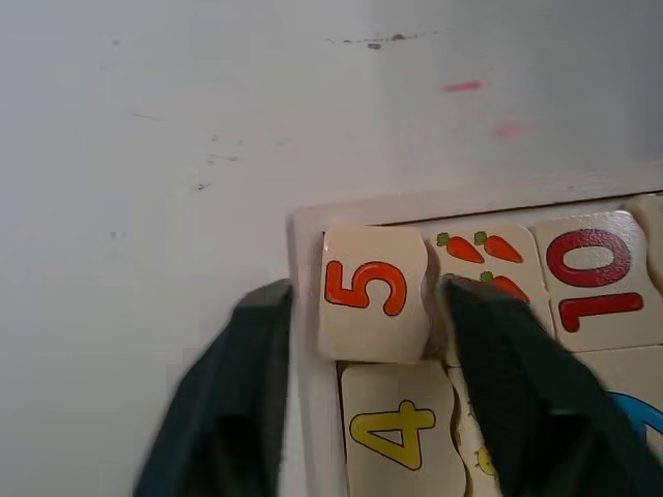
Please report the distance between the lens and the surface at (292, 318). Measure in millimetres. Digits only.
113
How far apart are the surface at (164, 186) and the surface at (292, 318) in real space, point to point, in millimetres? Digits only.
59
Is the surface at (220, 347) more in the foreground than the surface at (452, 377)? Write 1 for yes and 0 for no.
1
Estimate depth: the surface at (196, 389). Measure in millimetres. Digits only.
65
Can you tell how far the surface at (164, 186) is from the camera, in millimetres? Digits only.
128
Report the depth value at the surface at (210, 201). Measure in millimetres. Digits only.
125
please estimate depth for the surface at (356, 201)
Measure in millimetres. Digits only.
121
